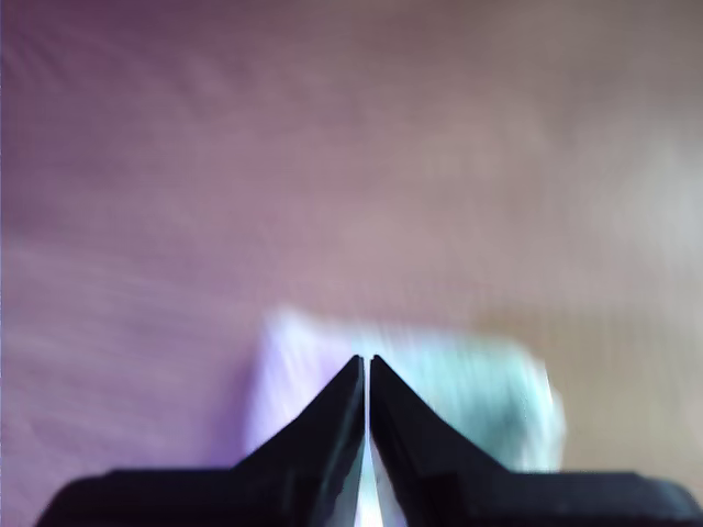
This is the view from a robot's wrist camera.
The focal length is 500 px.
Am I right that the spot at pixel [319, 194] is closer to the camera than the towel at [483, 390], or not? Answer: no
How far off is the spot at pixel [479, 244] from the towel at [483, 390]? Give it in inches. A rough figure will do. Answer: 3 in
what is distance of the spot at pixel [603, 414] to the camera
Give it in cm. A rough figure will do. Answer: 21 cm
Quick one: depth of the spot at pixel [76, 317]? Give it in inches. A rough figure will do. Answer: 9 in
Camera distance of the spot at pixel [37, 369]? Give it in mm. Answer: 233 mm
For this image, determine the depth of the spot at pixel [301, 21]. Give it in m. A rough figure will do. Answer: 0.29 m
